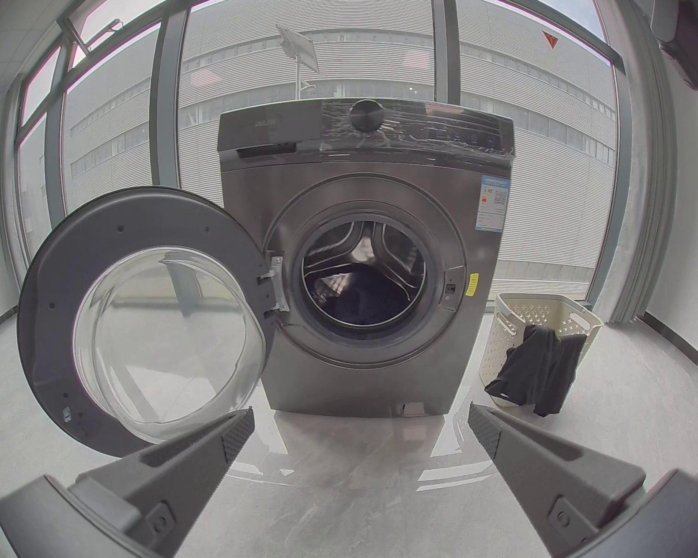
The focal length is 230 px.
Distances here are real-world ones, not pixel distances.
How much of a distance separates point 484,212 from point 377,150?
0.239 meters

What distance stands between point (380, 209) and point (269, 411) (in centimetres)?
70.7

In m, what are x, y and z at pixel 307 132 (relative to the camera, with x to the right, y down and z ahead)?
(-0.075, -0.261, 0.368)

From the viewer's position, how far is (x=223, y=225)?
1.122 ft

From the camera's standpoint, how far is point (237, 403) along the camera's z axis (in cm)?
33.8

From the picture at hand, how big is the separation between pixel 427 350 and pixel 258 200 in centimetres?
51.1

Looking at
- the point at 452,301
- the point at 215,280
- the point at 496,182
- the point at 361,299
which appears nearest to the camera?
the point at 215,280

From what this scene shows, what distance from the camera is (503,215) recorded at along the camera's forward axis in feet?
1.333

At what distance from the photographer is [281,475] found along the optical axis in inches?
18.68

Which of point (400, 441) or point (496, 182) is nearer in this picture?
point (496, 182)

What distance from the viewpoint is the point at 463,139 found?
0.354 m

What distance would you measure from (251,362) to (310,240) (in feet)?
0.832

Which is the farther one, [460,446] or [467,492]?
[460,446]

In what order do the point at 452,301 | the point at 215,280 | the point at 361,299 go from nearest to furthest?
the point at 215,280, the point at 452,301, the point at 361,299

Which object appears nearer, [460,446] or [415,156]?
[415,156]

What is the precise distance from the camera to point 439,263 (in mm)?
463

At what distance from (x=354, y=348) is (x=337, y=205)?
0.337 meters

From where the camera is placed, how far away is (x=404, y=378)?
57.3 cm

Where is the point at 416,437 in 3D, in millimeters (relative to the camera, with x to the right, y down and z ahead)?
(203, 479, 582)

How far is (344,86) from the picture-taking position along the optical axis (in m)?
0.930

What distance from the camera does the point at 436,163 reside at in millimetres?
379

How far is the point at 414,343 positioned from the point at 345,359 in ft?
0.584

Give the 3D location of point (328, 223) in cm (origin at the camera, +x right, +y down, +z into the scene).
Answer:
(-4.0, -10.9, 44.1)
